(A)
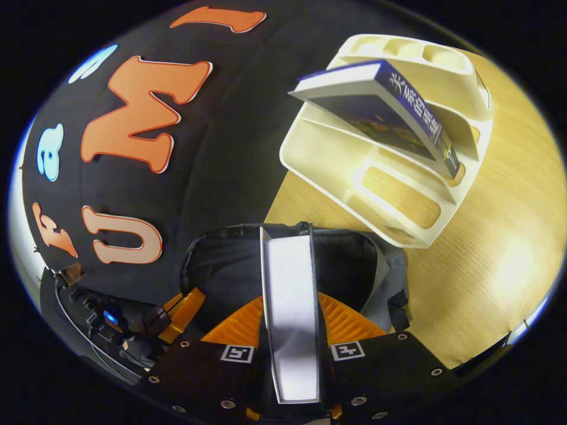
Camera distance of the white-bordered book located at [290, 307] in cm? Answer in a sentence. Seen from the camera, the white-bordered book located at [290, 307] lies at a depth of 11.2 cm.
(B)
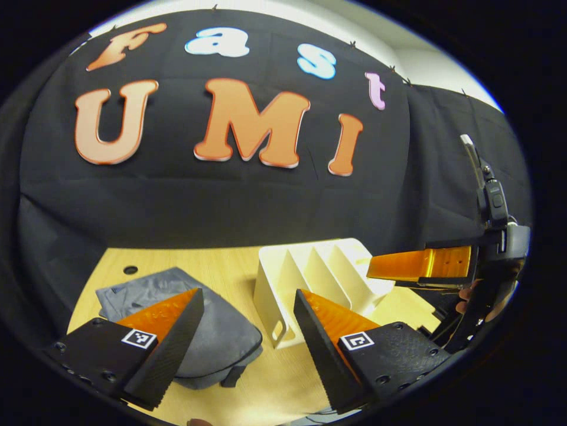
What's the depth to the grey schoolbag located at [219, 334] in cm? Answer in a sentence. Looking through the camera, the grey schoolbag located at [219, 334] is about 29.2 cm away.
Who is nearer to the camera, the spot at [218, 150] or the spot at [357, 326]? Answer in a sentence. Of the spot at [218, 150] and the spot at [357, 326], nearest the camera position is the spot at [357, 326].
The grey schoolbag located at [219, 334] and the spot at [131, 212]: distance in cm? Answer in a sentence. Between the grey schoolbag located at [219, 334] and the spot at [131, 212], the distance is 53.1 cm.
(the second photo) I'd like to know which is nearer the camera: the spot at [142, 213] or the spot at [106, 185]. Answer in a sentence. In the depth comparison of the spot at [142, 213] and the spot at [106, 185], the closer one is the spot at [106, 185].
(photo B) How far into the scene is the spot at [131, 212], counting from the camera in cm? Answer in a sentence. Measured from the camera, the spot at [131, 212] is 49.2 cm away.
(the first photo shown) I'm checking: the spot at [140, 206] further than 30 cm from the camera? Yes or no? Yes
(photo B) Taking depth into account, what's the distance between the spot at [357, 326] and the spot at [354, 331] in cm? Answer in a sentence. A string stretched from the spot at [357, 326] to the spot at [354, 331] would measure 0.7 cm.
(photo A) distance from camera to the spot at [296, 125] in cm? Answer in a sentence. Measured from the camera, the spot at [296, 125] is 26.6 cm away.
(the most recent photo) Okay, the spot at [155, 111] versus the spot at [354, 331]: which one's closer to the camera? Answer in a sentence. Of the spot at [155, 111] and the spot at [354, 331], nearest the camera position is the spot at [354, 331].
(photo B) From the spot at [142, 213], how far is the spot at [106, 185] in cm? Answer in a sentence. The spot at [106, 185] lies at a distance from the spot at [142, 213] of about 17.9 cm.
